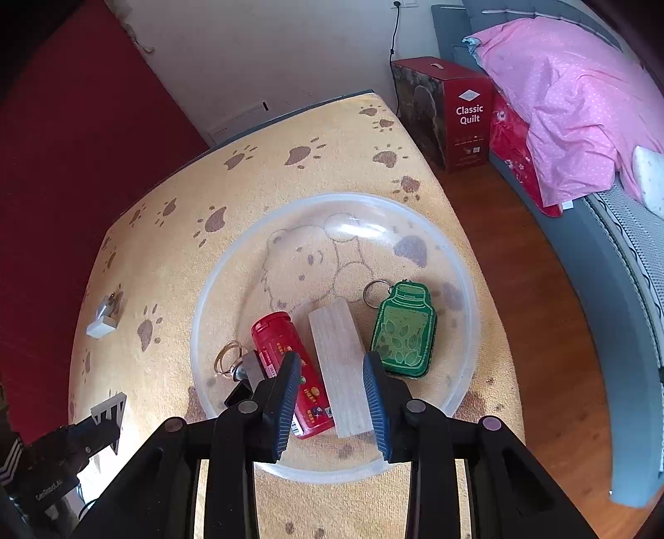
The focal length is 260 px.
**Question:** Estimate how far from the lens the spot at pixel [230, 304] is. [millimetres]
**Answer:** 235 mm

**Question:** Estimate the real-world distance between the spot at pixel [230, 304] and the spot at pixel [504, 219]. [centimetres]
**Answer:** 114.6 cm

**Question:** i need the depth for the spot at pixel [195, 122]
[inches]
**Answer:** 45.2 in

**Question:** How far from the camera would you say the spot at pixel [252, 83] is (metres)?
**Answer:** 1.034 m

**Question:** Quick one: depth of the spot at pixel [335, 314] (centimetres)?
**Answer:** 17.4 cm

